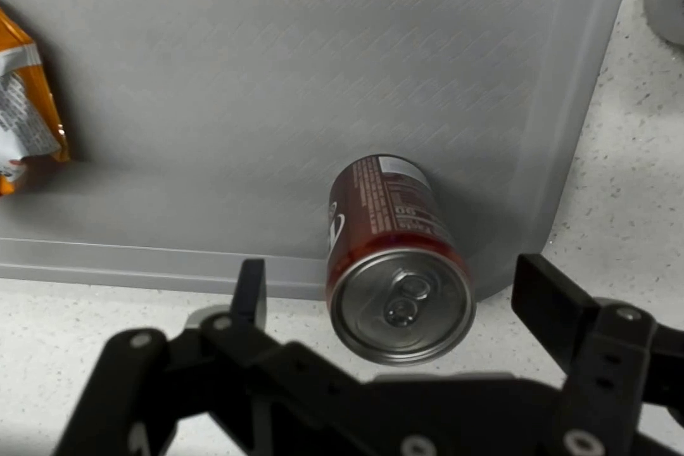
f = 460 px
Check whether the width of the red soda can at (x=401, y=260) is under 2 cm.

no

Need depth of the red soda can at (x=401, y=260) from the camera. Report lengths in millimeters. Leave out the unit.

166

